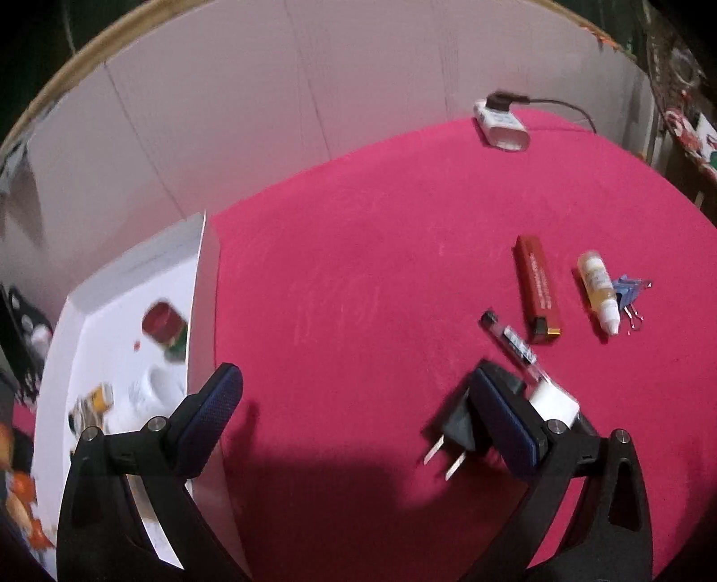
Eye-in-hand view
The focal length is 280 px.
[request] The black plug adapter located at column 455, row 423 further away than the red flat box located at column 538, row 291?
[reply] No
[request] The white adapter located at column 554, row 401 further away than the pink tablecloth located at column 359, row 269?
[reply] No
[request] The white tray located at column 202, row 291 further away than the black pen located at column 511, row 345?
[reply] Yes
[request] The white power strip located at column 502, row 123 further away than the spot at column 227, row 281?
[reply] Yes
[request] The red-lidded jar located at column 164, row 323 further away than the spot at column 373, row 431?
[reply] Yes
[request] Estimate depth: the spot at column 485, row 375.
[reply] 9 centimetres
